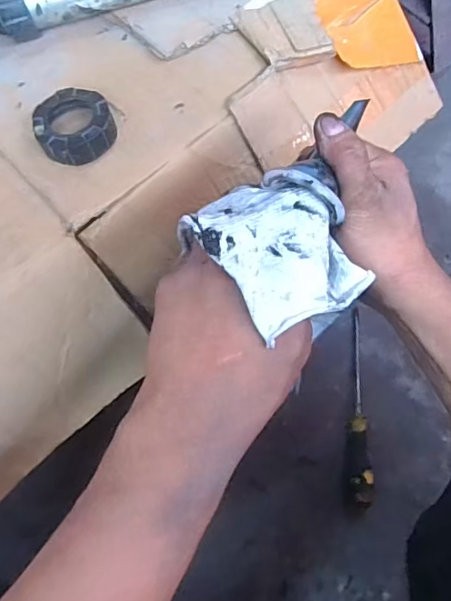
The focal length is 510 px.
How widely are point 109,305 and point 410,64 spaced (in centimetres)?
39.2

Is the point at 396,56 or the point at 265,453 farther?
the point at 265,453

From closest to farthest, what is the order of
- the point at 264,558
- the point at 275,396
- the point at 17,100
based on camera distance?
the point at 275,396, the point at 17,100, the point at 264,558

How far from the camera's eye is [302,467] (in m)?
0.687

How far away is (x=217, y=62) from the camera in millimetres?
464

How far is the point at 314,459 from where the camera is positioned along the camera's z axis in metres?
0.689

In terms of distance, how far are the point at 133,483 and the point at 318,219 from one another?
0.158m

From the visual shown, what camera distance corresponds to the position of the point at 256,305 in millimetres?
255

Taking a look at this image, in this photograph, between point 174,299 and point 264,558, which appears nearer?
point 174,299

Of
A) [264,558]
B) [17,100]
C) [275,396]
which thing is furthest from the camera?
[264,558]

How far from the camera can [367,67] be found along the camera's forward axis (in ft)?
1.572

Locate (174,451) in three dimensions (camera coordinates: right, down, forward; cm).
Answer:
(-2.3, 6.7, 25.0)

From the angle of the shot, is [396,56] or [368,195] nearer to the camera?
[368,195]

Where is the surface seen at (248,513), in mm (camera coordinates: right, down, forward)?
(31, 251, 666)

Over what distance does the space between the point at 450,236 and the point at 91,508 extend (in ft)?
2.198

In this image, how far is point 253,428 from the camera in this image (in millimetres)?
261

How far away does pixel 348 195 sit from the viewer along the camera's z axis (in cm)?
28.5

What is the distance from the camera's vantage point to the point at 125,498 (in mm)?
248

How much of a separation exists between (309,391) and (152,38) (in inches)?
18.79

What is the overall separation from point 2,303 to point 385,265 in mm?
289

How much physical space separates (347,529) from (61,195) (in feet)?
1.725

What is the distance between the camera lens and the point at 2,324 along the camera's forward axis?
1.355 feet

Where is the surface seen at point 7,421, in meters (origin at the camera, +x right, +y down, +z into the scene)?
(-0.169, 0.091, 0.432)
